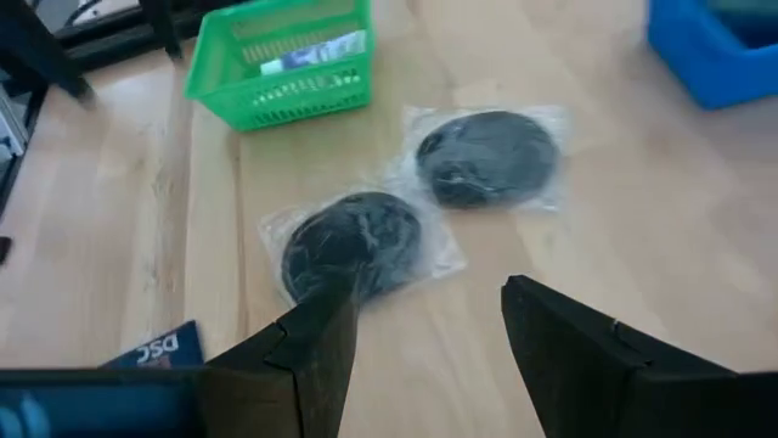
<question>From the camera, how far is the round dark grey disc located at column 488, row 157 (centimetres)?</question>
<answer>Somewhere near 27.5 cm.</answer>
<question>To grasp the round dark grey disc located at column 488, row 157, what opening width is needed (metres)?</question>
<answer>It measures about 0.098 m.</answer>
